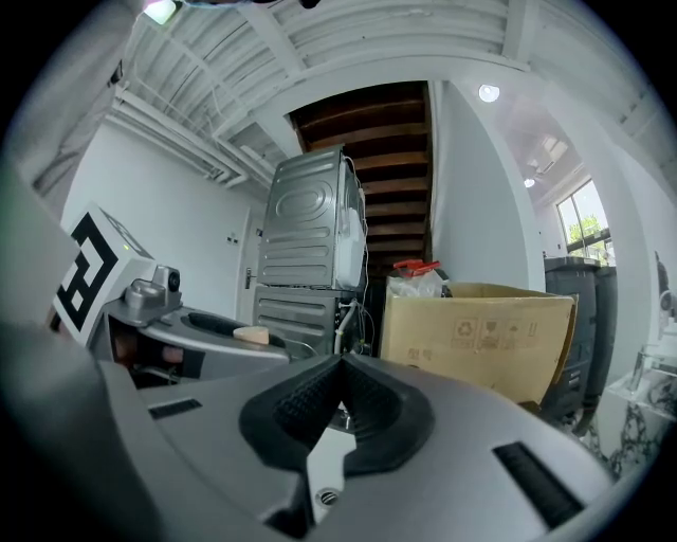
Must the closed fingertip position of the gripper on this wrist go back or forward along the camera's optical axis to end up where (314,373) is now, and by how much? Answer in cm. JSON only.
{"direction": "back", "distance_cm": 2.7}

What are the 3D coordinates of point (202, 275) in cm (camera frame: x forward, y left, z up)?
(167.5, 179.2, -2.7)

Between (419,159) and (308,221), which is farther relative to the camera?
(419,159)

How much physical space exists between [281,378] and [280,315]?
0.769 m

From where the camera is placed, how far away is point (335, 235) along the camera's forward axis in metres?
0.730

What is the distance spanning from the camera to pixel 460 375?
0.909 feet

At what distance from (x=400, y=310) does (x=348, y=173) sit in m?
0.856

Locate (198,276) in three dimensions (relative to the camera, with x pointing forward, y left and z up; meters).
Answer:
(1.626, 1.819, -0.040)

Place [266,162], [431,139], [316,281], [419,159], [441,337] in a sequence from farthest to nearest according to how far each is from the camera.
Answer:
[266,162], [419,159], [431,139], [316,281], [441,337]

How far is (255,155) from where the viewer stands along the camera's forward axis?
1464 mm

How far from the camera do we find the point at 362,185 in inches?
65.49

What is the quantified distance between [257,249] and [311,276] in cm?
221.0

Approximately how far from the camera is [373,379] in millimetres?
72

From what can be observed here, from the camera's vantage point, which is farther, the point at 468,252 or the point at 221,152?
the point at 221,152

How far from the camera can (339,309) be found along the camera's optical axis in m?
0.707

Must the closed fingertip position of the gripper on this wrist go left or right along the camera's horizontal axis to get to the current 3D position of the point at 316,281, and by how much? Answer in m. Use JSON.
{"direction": "left", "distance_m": 0.108}

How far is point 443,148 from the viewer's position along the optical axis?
1.115 m

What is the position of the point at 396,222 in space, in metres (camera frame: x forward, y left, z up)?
(1.932, -0.692, 0.649)

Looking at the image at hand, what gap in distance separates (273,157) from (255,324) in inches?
80.95

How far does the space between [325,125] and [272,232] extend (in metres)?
1.285

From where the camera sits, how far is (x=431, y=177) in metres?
1.342

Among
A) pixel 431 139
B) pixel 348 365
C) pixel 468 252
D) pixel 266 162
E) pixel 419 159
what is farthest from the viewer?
pixel 266 162

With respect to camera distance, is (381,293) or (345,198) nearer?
(345,198)

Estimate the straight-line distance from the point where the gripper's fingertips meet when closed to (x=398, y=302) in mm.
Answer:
272

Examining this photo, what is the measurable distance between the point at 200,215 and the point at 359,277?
2183mm

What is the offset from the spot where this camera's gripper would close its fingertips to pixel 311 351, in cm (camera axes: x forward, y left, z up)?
(58.6, 13.4, -31.1)

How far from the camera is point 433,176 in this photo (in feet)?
4.370
